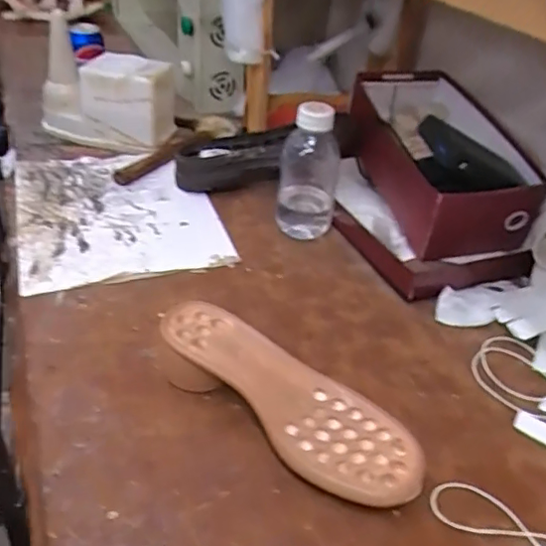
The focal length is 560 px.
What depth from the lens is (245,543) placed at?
1.270ft

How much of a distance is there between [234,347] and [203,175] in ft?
1.128

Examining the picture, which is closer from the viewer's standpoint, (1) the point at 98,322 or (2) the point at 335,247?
(1) the point at 98,322

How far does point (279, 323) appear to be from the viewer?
567 millimetres

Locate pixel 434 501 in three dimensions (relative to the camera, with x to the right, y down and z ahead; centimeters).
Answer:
(12.2, 17.3, 42.3)

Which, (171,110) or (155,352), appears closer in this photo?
(155,352)

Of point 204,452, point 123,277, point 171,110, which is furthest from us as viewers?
point 171,110

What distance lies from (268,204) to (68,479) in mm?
442

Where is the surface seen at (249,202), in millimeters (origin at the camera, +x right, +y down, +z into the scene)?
(-32, -97, 767)

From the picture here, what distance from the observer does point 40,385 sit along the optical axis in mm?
483

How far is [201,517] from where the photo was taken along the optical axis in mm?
399

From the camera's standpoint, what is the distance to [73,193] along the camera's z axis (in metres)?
0.736

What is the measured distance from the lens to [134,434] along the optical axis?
1.463ft

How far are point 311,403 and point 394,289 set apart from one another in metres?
0.202

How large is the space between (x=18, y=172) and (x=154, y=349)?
1.397ft

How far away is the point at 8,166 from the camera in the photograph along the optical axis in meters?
0.795

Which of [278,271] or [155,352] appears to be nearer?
[155,352]

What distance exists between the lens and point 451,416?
49.3 centimetres

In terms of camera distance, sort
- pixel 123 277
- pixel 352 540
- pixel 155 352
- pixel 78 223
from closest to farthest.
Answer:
1. pixel 352 540
2. pixel 155 352
3. pixel 123 277
4. pixel 78 223

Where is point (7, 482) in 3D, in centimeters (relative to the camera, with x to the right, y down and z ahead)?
(-29.1, 23.0, 61.1)

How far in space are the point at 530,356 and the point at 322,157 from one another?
0.322 m

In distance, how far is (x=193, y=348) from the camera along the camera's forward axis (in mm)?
473

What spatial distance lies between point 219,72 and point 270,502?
0.795m
